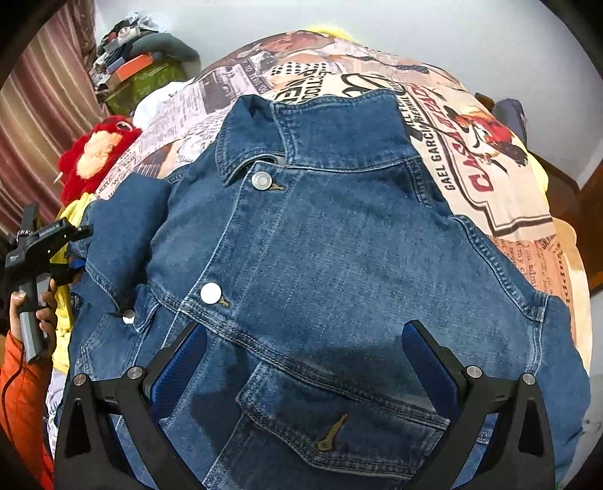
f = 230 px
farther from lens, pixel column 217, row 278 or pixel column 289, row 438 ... pixel column 217, row 278
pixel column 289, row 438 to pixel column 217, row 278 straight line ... 125 mm
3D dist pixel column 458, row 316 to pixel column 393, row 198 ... 105 mm
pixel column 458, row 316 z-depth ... 134 mm
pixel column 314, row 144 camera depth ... 187 mm
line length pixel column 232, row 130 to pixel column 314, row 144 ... 86 mm
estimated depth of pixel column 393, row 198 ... 174 mm
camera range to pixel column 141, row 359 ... 145 mm
